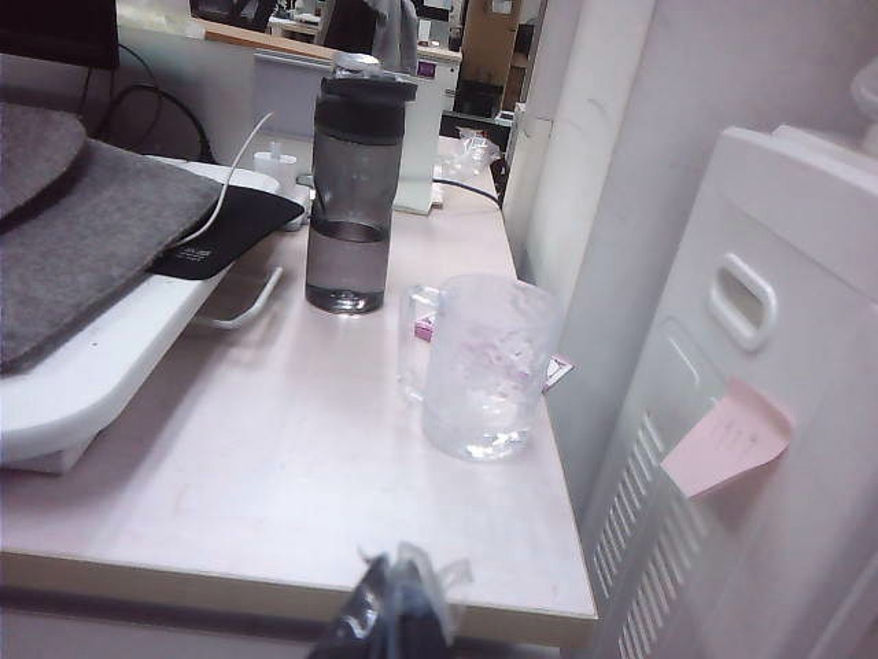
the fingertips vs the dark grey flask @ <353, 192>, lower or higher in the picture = Lower.
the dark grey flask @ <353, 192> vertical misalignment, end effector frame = Down by 68 millimetres.
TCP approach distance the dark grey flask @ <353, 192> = 432 millimetres.
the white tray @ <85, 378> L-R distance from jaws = Left by 177 millimetres.
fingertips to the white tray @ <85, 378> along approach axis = 199 millimetres.
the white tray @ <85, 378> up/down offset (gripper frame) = Down by 95 millimetres.
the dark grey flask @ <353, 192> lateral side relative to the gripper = Left.
